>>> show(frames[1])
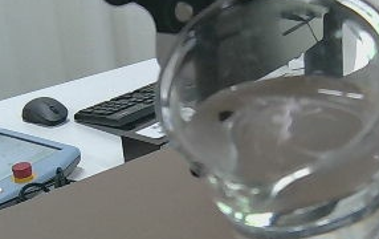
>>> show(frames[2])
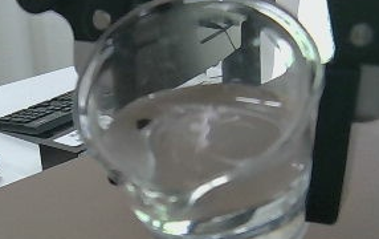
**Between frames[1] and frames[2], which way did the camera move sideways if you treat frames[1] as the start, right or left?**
right

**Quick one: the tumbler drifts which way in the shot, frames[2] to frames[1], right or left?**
right

